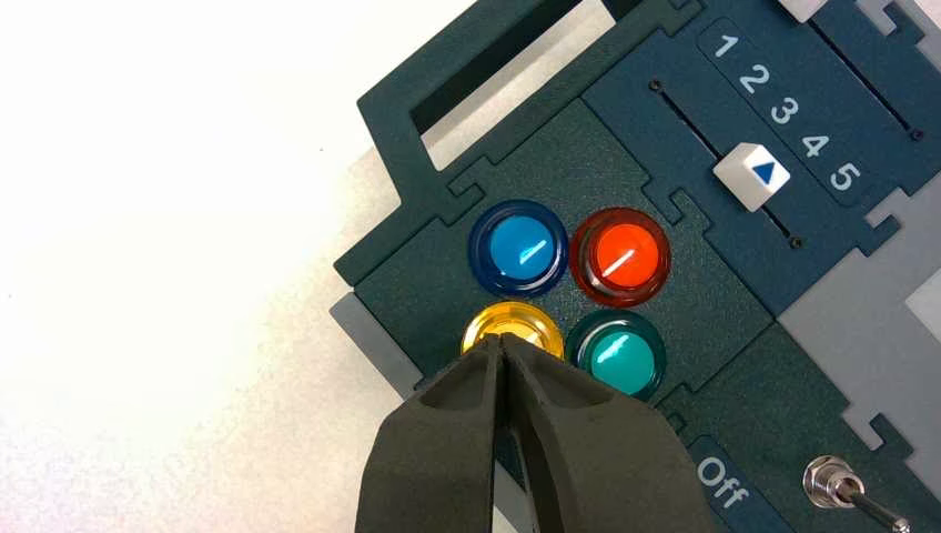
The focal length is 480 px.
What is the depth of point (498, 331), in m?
0.150
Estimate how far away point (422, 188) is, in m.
0.158
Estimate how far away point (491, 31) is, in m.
0.162
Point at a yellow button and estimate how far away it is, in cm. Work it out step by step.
Pixel: (511, 317)
Endpoints: (468, 325), (559, 331)
Apparent span = sqrt((559 - 468)^2 + (331 - 325)^2) = 91 px
Real span: about 2.9 cm
Depth = focal length * real span / apparent span = 480 * 2.9 / 91 = 15.3 cm
